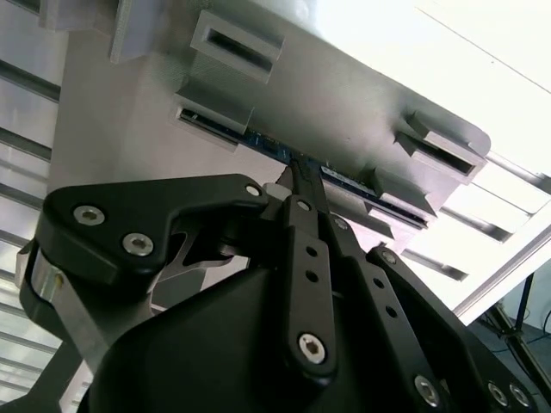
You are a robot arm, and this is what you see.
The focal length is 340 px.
- Estimate the camera's range to the surface at (226,183). Measure in centimetres. Format: JSON
- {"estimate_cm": 11.5}
- Estimate the camera's range to the surface at (51,33). Measure in centimetres. Format: JSON
- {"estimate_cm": 16.6}
- Estimate the camera's range to the ram at (344,178). Measure in centimetres. Format: JSON
- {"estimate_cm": 17.7}
- Estimate the camera's range to the surface at (359,43). Measure in centimetres. Format: JSON
- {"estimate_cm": 16.1}
- Estimate the camera's range to the surface at (518,15). Measure in centimetres. Format: JSON
- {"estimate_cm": 15.3}
